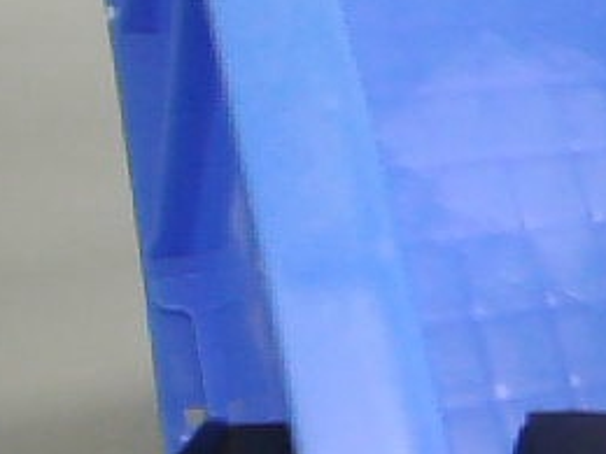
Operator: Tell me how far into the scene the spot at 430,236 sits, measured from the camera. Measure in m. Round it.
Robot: Its depth is about 0.31 m.
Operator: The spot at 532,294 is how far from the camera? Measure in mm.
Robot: It's roughly 303 mm from the lens.
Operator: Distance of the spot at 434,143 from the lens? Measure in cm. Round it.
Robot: About 32 cm from the camera.
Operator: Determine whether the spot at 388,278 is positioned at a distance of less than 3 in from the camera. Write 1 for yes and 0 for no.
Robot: 0
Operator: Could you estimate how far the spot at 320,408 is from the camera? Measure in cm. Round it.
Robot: I'd estimate 10 cm.
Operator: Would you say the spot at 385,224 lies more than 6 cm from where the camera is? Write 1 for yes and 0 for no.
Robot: 1
